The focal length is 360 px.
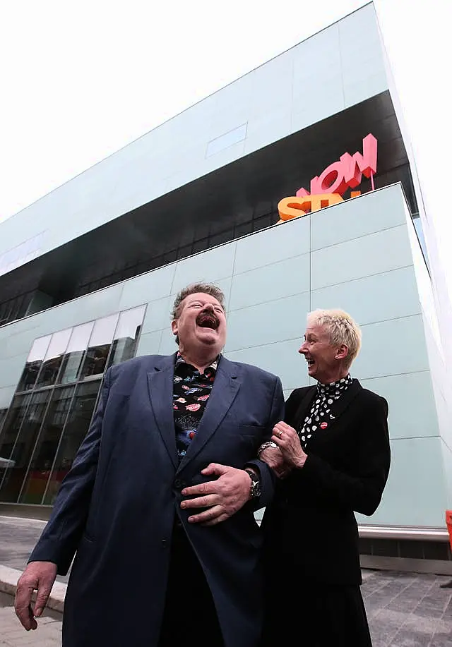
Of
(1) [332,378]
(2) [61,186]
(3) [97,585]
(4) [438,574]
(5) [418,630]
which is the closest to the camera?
(3) [97,585]

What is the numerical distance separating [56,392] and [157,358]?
41.2ft

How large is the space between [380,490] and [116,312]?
12226 mm

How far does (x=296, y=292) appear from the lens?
905 cm

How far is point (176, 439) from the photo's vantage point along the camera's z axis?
147 centimetres

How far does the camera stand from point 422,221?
347cm

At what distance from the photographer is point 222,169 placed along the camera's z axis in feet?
45.0

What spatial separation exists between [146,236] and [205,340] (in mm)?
16302

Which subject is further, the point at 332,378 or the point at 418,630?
the point at 418,630

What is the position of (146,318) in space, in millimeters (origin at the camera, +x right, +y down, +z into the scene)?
(-2558, -159, 11727)

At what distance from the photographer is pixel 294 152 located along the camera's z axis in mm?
12812

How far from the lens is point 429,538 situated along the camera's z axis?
5.47m

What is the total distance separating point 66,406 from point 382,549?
10185 mm

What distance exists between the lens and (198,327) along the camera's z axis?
182 centimetres

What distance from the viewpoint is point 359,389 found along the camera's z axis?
5.64 feet

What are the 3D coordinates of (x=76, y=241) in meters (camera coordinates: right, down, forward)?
(-7.16, -3.93, 17.45)

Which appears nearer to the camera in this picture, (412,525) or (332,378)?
(332,378)

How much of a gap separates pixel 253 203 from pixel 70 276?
11.2m

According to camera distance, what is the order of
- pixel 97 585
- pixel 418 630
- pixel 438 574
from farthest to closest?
pixel 438 574 → pixel 418 630 → pixel 97 585

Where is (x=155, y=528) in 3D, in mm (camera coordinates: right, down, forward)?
(-253, 730, 1299)

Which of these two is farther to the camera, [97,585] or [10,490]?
[10,490]

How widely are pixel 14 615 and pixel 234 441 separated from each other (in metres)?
3.57

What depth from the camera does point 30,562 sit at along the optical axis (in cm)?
133
